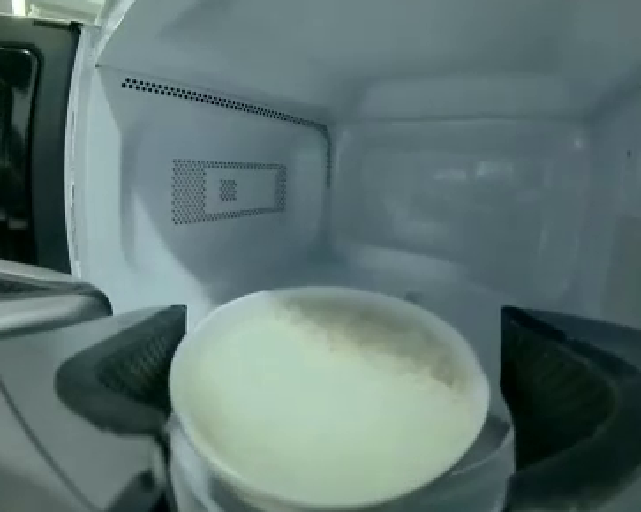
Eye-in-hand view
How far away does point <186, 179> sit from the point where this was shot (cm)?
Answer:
20.5 centimetres
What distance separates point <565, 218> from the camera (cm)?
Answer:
18.2 centimetres
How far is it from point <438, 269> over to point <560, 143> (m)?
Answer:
0.172 metres
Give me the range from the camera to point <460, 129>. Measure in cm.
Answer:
21.5 centimetres
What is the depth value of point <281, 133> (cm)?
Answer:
25.1 centimetres
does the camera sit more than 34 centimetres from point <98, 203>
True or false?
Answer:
false
